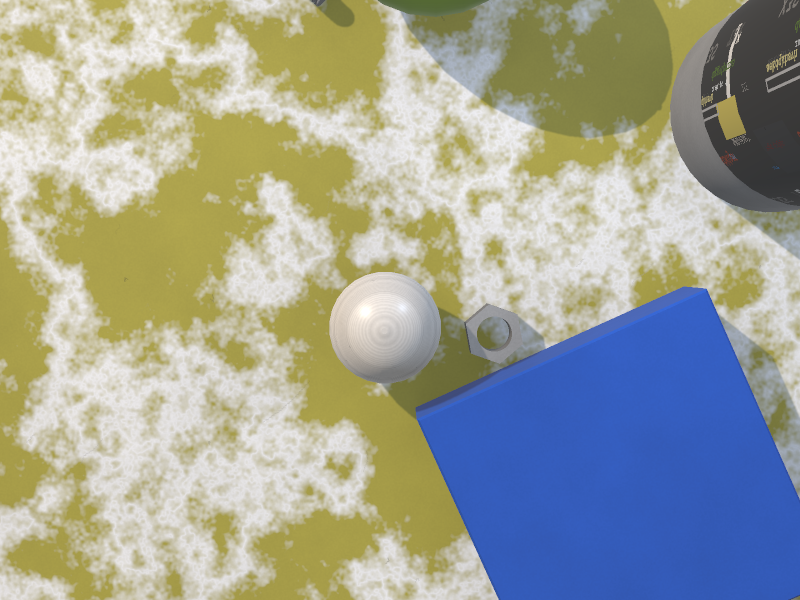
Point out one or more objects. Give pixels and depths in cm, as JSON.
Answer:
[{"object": "ball", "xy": [385, 327], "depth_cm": 35.4}]

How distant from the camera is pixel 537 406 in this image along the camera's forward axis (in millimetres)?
364

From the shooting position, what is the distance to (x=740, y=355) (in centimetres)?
39.4

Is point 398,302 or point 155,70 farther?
point 155,70

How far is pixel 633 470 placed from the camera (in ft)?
1.20

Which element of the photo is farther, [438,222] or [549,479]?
[438,222]

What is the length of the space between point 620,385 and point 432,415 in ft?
0.22

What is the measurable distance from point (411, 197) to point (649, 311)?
0.316ft

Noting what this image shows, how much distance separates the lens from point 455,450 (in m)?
0.36

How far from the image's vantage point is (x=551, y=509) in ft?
1.20

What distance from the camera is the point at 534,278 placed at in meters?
0.39

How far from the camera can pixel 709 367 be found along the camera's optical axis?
1.194 ft

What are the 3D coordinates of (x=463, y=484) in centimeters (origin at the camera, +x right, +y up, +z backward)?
(2.2, -6.4, -36.5)

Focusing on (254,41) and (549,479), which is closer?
(549,479)

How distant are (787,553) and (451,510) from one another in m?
0.12

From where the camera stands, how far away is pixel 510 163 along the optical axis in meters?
0.39

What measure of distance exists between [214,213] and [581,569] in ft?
0.61

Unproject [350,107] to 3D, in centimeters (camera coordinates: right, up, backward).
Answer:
(-1.8, 7.2, -39.1)
